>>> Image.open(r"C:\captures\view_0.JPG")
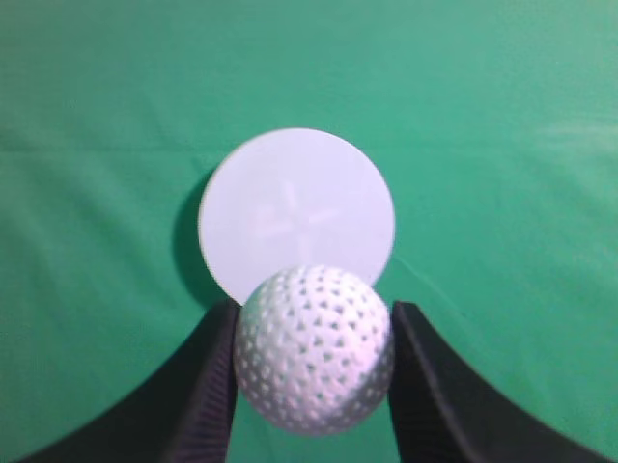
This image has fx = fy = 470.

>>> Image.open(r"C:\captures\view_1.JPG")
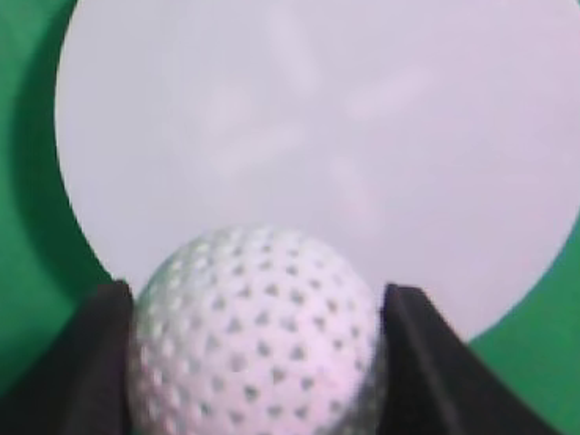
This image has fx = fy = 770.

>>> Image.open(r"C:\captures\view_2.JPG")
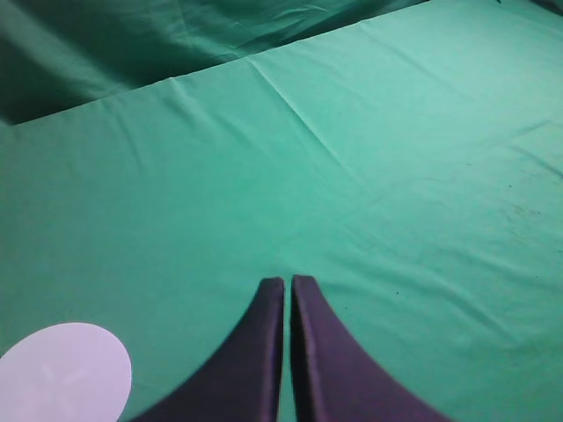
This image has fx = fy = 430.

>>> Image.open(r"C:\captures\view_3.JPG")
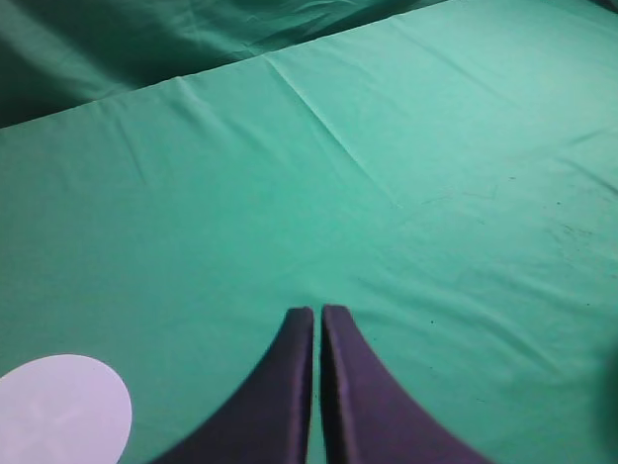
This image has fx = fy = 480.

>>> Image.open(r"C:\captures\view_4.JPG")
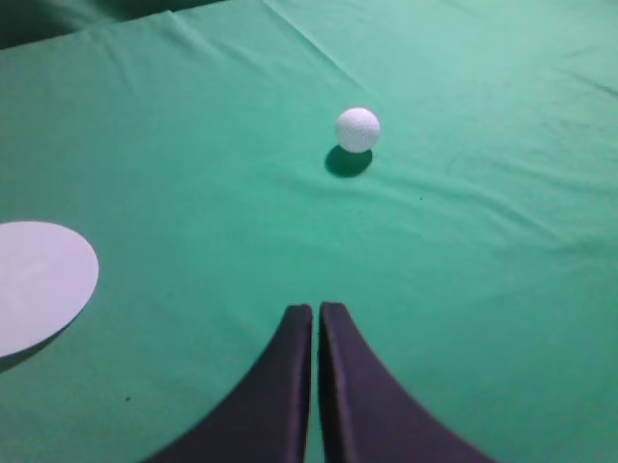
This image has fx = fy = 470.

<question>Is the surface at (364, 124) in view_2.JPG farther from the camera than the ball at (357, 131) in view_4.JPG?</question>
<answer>yes</answer>
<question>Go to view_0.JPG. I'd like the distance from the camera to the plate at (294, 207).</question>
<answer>29.5 cm</answer>
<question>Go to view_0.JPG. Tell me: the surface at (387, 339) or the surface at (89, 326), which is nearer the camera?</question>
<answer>the surface at (387, 339)</answer>
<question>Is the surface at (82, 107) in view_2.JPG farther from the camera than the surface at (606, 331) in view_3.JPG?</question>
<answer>yes</answer>
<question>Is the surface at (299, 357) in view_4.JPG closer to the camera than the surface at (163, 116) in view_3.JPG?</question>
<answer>yes</answer>
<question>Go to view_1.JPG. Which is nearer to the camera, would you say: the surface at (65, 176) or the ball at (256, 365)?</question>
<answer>the ball at (256, 365)</answer>
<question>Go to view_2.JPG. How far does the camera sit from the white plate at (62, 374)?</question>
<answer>37.7 cm</answer>
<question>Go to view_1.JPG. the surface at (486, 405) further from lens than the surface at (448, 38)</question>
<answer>no</answer>
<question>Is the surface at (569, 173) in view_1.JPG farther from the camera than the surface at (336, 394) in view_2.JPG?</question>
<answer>yes</answer>
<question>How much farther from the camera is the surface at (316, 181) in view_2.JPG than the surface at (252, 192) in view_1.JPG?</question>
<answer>34.6 cm</answer>
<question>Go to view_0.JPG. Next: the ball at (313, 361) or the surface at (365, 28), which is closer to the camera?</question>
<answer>the ball at (313, 361)</answer>
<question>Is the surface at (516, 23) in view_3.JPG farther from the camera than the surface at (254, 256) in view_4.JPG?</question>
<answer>yes</answer>
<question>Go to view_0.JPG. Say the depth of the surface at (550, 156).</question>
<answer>29.3 cm</answer>
